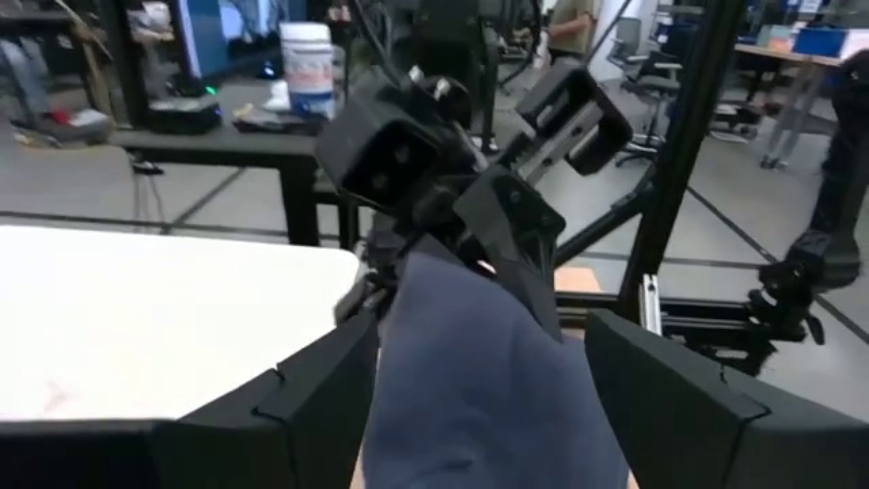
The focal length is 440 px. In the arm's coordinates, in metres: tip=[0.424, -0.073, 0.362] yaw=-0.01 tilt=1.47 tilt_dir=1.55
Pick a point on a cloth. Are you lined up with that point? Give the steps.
Cloth: at (486, 419)
Going straight down, the gripper lands at: (460, 473)
Gap right in the image ~ 0.008 m
Gap up in the image ~ 0.014 m
Image right, in the arm's axes = (cos(yaw), sin(yaw)) = (cos(-0.01), sin(-0.01)) = (1.000, -0.010)
Image up, in the arm's axes = (-sin(yaw), cos(yaw)) = (0.010, 1.000)
Move = gap right * image right + gap up * image up = 0.008 * (1.000, -0.010) + 0.014 * (0.010, 1.000) = (0.008, 0.014) m
Goal = tip + move = (0.424, -0.073) + (0.008, 0.014) = (0.432, -0.059) m
Distance to move = sqrt(0.008**2 + 0.014**2) = 0.016 m
Lined up (within 0.02 m)? 0.016 < 0.02, so yes
